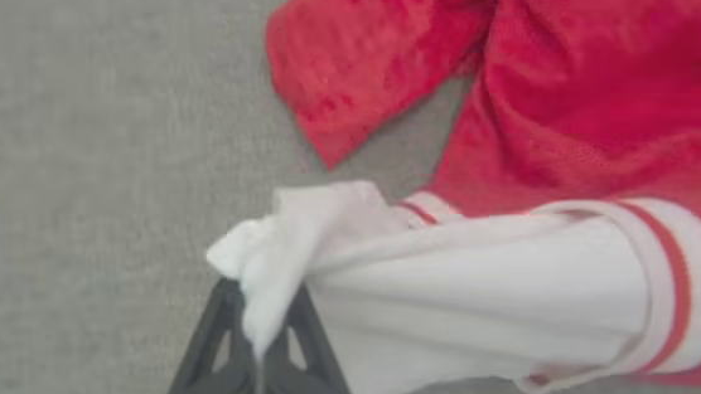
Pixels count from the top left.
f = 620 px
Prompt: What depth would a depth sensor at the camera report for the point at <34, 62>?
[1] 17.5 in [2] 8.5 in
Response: 2

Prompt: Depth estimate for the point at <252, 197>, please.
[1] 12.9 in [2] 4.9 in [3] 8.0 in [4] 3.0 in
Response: 3

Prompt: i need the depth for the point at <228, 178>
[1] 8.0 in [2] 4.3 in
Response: 1

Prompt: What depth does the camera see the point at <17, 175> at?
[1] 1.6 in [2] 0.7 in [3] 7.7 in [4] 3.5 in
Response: 3

